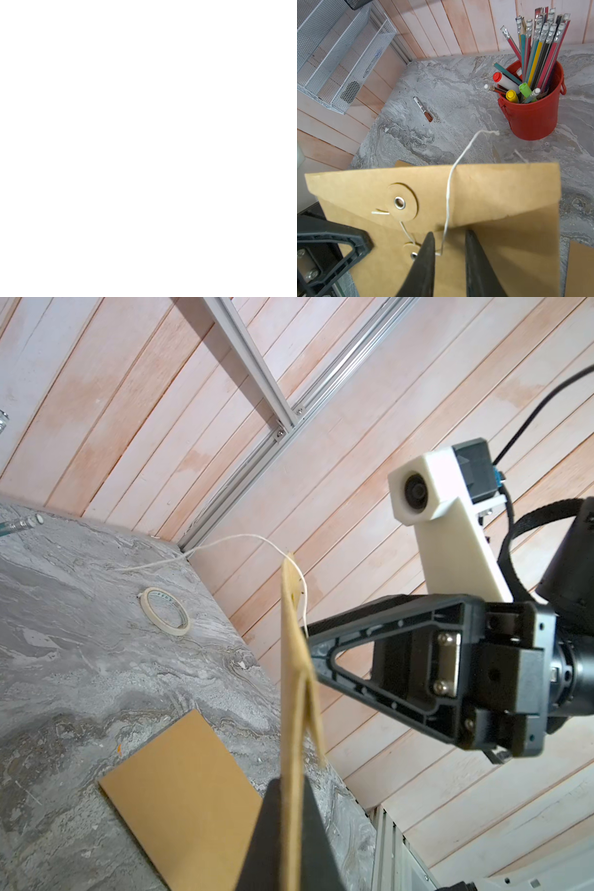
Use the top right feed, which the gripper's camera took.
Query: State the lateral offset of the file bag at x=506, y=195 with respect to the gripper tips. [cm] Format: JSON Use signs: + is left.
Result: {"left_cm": -2.5}
